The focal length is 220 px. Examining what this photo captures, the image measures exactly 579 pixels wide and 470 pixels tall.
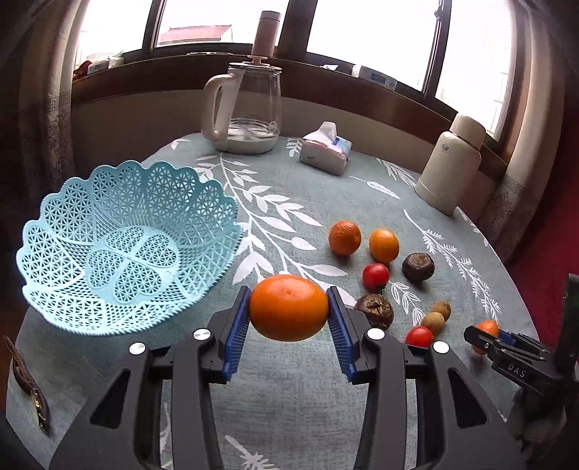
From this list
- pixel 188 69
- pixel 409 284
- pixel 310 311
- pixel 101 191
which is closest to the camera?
pixel 310 311

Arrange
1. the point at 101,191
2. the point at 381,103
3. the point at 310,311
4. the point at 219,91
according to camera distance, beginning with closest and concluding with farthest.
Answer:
1. the point at 310,311
2. the point at 101,191
3. the point at 219,91
4. the point at 381,103

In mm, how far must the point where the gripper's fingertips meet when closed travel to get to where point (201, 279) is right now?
78

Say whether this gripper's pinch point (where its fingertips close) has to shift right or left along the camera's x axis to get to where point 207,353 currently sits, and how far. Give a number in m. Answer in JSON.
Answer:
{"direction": "left", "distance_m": 0.029}

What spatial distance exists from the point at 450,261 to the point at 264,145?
1.384 feet

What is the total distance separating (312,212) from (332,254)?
79mm

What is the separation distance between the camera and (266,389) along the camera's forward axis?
5.19 inches

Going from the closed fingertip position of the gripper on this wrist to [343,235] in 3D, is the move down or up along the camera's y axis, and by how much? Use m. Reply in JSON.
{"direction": "up", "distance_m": 0.037}

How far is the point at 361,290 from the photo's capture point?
225 mm

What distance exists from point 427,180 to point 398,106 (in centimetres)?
29.6

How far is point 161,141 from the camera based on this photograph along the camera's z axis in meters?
0.600

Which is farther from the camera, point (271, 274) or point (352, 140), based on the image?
point (352, 140)

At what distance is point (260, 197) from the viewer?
1.021 ft

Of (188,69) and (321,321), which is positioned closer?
(321,321)

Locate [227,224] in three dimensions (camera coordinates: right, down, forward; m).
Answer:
(-0.056, -0.012, 0.202)

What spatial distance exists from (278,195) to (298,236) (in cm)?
8.8

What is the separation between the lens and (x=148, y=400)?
46 mm

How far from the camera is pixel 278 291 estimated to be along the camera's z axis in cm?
10.3

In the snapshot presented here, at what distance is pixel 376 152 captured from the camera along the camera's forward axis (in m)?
0.652

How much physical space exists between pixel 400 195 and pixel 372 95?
0.359 metres

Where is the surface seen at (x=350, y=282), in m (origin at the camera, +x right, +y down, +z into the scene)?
(0.068, 0.048, 0.231)

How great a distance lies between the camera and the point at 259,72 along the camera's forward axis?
13.35 inches

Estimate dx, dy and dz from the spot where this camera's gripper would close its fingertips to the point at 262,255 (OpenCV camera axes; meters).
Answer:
(-0.026, -0.016, 0.103)

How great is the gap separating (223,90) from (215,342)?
412 millimetres

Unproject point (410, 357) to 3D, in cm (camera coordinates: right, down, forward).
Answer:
(4.6, 4.5, 6.5)

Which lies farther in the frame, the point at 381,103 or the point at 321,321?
the point at 381,103

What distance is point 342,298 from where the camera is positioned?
213mm
